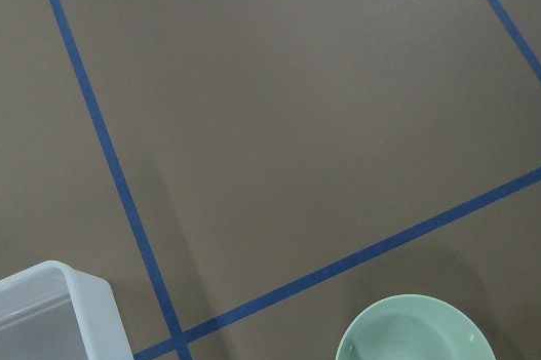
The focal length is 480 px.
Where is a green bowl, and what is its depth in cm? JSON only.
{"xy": [411, 346], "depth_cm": 38.9}
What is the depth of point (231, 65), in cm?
46.4
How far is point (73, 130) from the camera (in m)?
0.452
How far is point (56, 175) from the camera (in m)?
0.440
